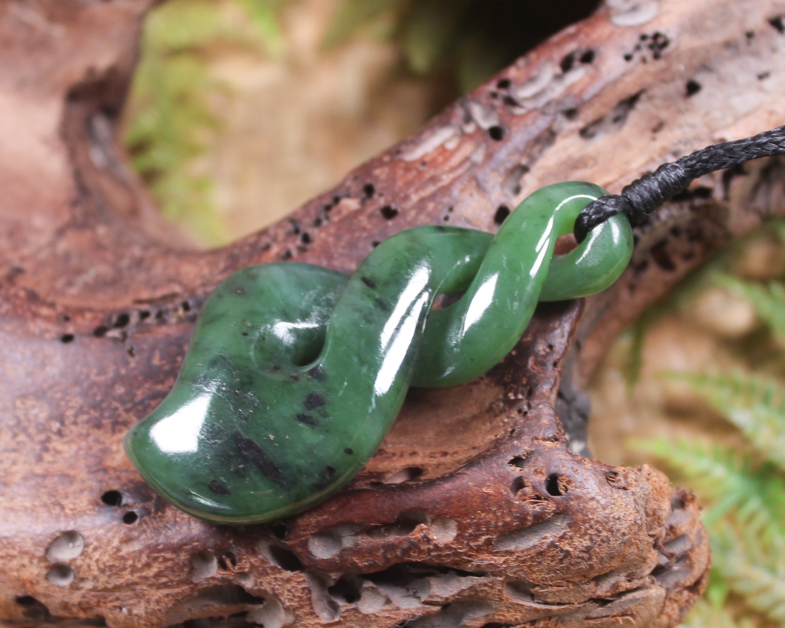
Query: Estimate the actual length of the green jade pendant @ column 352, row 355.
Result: 4.9 cm.
